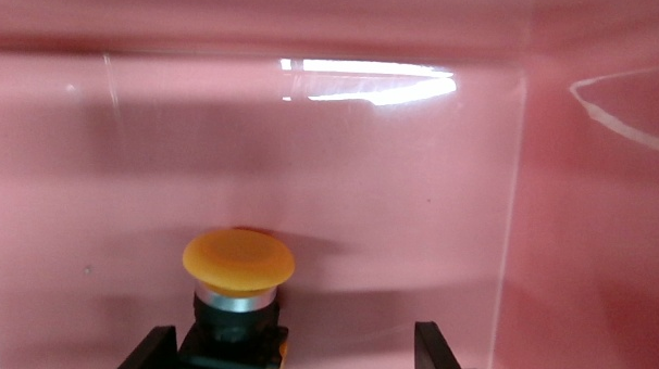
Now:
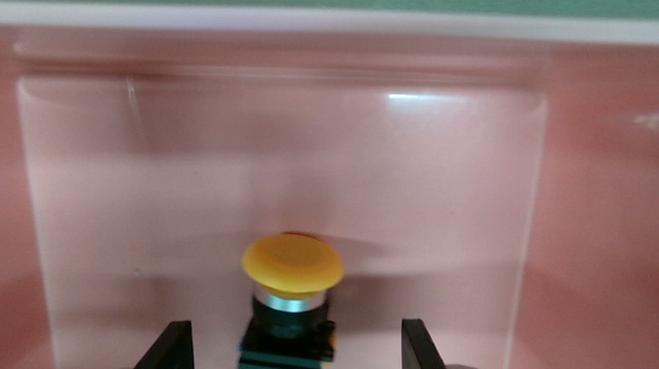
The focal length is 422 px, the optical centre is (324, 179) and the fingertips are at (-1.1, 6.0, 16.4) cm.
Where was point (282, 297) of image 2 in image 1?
[225, 296]
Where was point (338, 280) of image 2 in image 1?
[288, 277]
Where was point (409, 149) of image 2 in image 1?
[380, 133]
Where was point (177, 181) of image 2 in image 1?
[128, 169]
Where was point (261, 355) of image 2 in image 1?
[201, 360]
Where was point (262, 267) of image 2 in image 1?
[205, 263]
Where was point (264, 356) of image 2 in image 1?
[204, 361]
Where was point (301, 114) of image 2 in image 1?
[265, 95]
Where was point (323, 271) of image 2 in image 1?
[272, 268]
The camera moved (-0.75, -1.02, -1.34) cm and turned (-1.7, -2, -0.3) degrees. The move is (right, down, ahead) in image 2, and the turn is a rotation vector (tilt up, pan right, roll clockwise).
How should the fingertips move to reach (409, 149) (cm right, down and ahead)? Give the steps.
Same point in image 1: (380, 133)
Lens distortion: small
Without the rotation = (380, 133) rotated by (1.7, 2, 0.3) degrees = (396, 120)
Parallax in y = 120 - 149 = -29 px
Pixels from centre = 120 - 179 = -59 px
Depth = (focal length * move down - pixels from centre * move ahead) / parallax = (422 * (-1.02) - (-59) * (-1.34)) / (-29) = (-430.44 - 79.06) / (-29) = -509.5 / (-29) = 17.6 cm
Right of the camera = (x - centre x) * depth / focal length = (409 - 324) * 17.6 / 422 = 3.5 cm
Down from the camera = (y - centre y) * depth / focal length = (149 - 179) * 17.6 / 422 = -1.3 cm
Offset = (right, down, depth) - fingertips = (3.5, -1.3, 17.6) - (-1.1, 6.0, 16.4) = (4.6, -7.3, 1.2) cm
Would closing now pinch that exact spot? no
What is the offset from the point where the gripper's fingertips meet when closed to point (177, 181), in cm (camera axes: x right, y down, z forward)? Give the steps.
Same point in image 1: (128, 169)
Lens distortion: small
Without the rotation = (128, 169) rotated by (1.7, 2, 0.3) degrees = (146, 156)
Parallax in x = 146 - 177 = -31 px
Pixels from centre = 146 - 324 = -178 px
Depth = (focal length * move right - pixels from centre * move ahead) / parallax = (422 * (-0.75) - (-178) * (-1.34)) / (-31) = (-316.5 - 238.52) / (-31) = -555.02 / (-31) = 17.9 cm
Right of the camera = (x - centre x) * depth / focal length = (177 - 324) * 17.9 / 422 = -6.2 cm
Down from the camera = (y - centre y) * depth / focal length = (181 - 179) * 17.9 / 422 = 0.1 cm
Offset = (right, down, depth) - fingertips = (-6.2, 0.1, 17.9) - (-1.1, 6.0, 16.4) = (-5.1, -5.9, 1.5) cm
Would closing now pinch that exact spot? no
